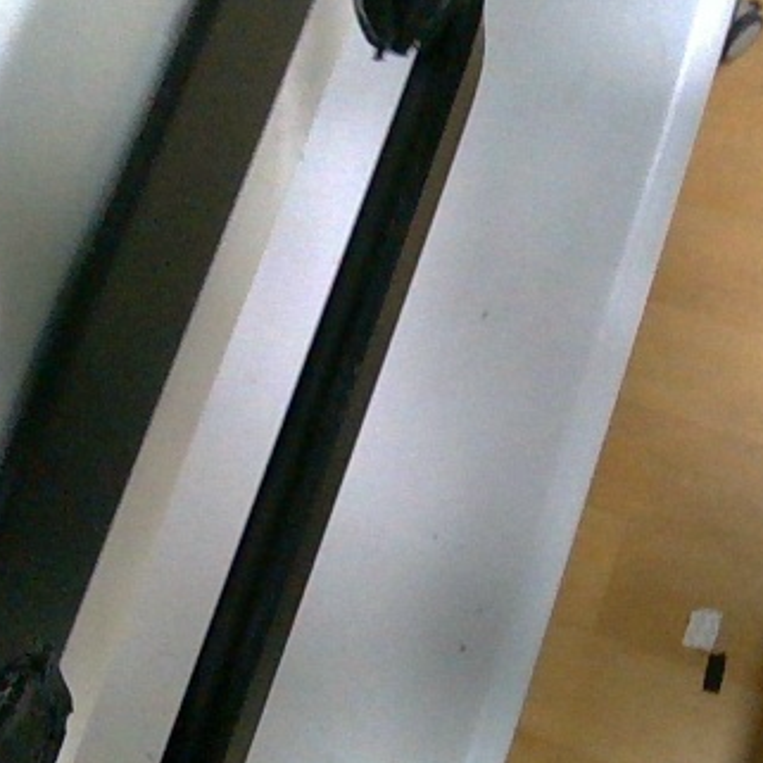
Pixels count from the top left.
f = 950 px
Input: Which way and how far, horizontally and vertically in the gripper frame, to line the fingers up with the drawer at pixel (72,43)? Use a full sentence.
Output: Move the gripper 3.5 cm to the left and 5.8 cm up.
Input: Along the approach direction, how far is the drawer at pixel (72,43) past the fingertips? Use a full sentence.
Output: The forward offset of the drawer at pixel (72,43) from the gripper's fingertips along the tool axis is 2.4 cm.
